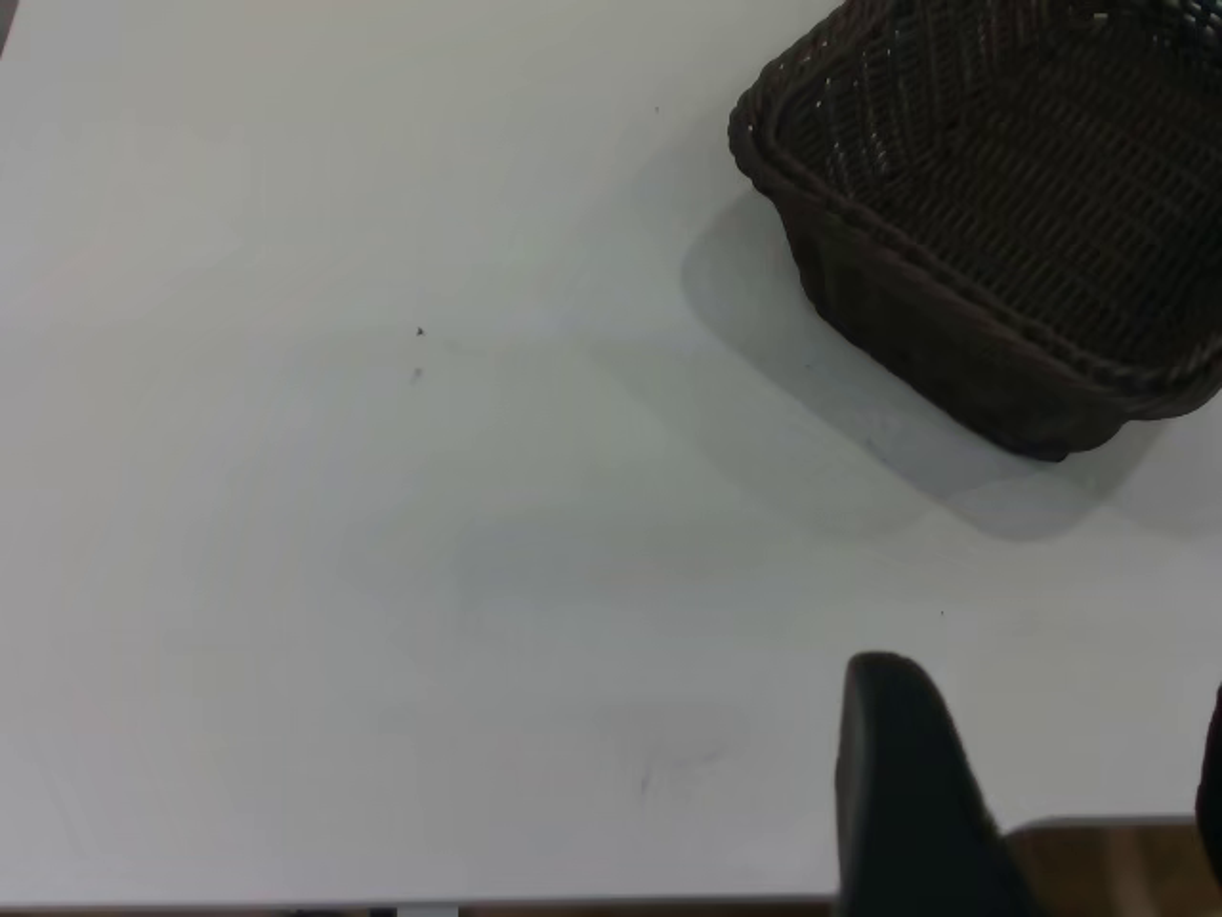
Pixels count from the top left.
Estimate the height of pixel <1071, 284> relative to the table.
It's 0.7 inches up.

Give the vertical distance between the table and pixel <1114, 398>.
It's 4.0 inches up.

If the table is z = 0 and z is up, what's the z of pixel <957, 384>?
Its height is 1.2 inches.

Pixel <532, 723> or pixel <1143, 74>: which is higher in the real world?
It's pixel <1143, 74>.

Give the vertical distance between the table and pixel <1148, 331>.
It's 0.7 inches up.

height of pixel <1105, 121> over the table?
Its height is 0.7 inches.

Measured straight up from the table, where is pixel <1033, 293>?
It's 0.7 inches up.

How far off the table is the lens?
The camera is at 16.6 inches.

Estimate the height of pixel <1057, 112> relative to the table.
It's 0.7 inches up.

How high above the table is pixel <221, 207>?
It's 0.0 inches up.

